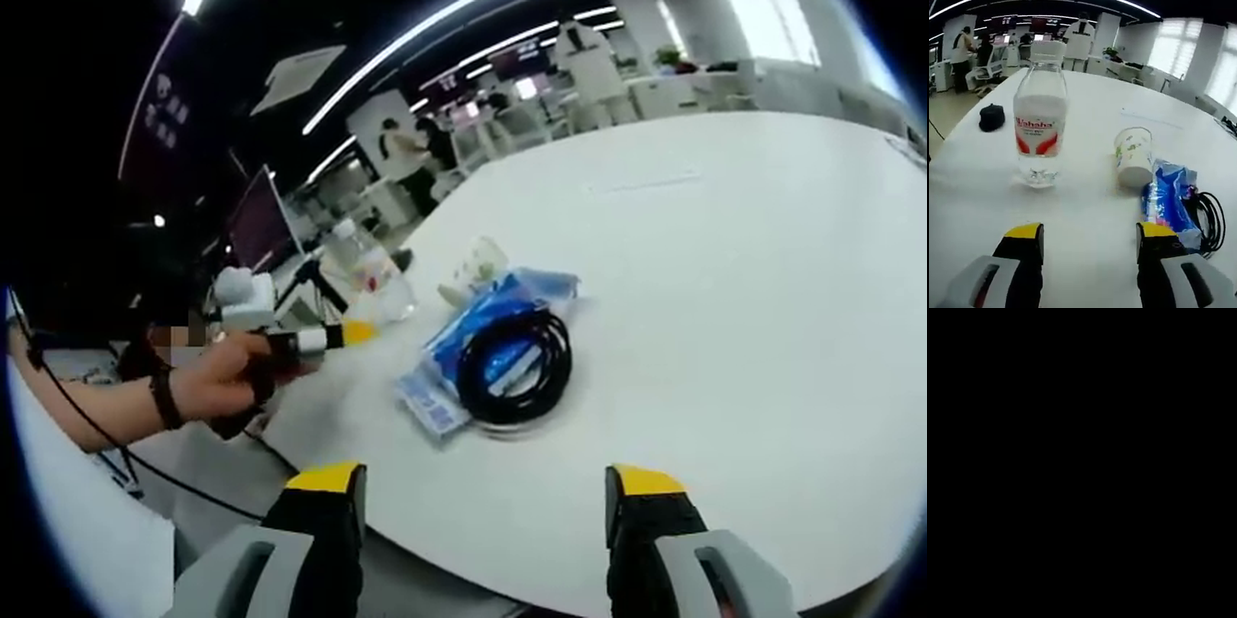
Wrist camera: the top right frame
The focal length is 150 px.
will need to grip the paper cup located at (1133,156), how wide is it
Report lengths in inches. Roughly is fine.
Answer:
2in
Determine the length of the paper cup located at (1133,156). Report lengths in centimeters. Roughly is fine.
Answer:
10cm
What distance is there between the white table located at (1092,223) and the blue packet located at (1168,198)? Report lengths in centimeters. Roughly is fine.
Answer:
12cm
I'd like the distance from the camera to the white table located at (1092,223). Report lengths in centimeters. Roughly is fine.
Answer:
18cm
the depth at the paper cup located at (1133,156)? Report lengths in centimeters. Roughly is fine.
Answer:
21cm
